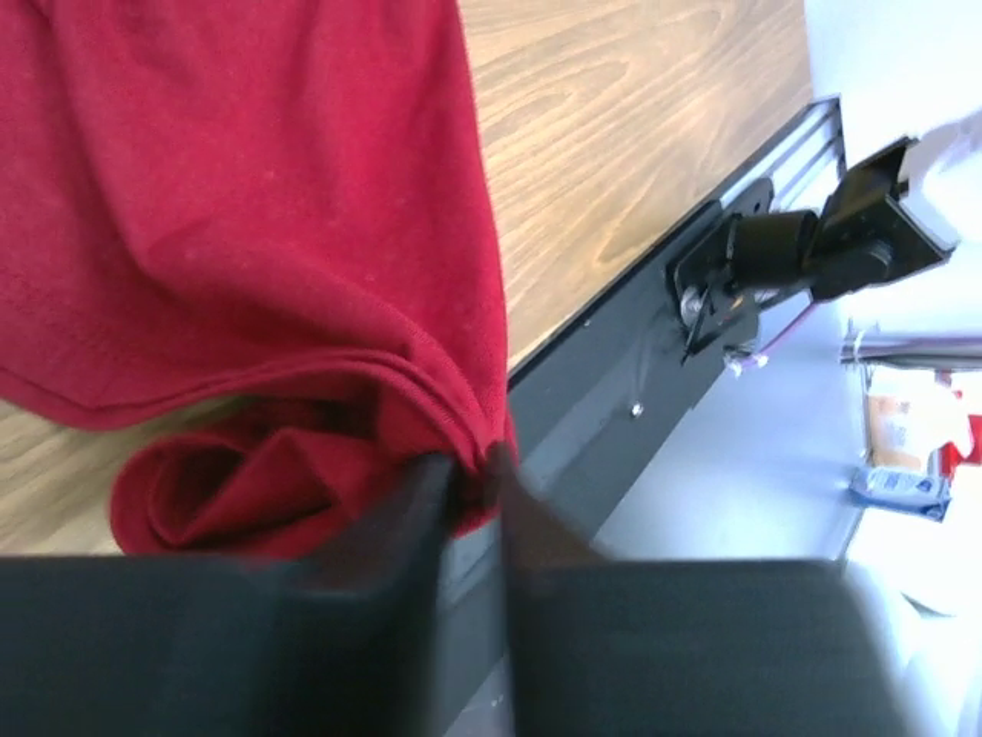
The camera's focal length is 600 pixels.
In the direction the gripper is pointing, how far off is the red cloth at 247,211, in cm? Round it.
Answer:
9 centimeters
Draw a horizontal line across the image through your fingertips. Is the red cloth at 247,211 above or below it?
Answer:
Above
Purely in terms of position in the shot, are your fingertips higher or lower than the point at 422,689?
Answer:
Higher
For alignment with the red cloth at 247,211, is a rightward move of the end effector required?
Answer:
No
